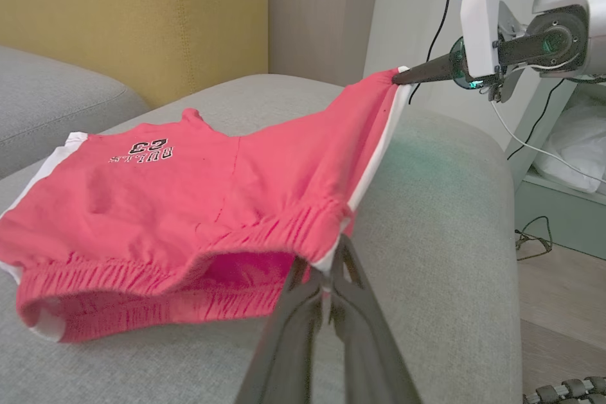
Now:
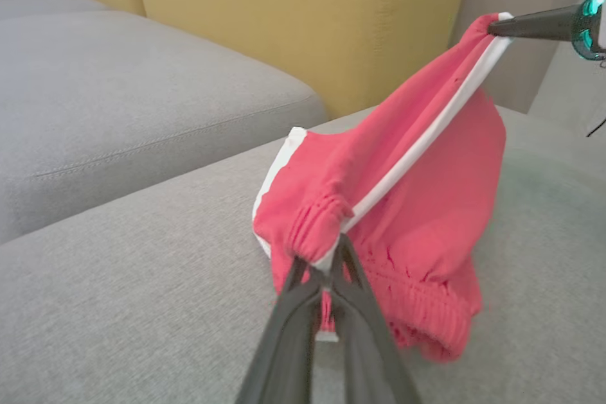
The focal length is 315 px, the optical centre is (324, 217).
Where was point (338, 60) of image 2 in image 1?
[146, 50]
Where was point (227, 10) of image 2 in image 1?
[12, 7]
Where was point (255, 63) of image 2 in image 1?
[51, 64]
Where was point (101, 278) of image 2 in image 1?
out of view
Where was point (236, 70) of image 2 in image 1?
[23, 75]
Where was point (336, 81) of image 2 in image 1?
[152, 73]
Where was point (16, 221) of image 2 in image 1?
out of view
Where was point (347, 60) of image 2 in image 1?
[155, 48]
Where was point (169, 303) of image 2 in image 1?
out of view
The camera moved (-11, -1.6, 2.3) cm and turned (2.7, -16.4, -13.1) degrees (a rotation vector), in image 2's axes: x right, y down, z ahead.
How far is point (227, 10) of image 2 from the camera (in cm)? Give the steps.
In image 1: (12, 7)
Lens distortion: too large to triangulate
Depth ~ 82.1 cm
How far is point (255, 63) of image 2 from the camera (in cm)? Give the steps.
In image 1: (51, 64)
Lens distortion: too large to triangulate
Depth ~ 68.1 cm
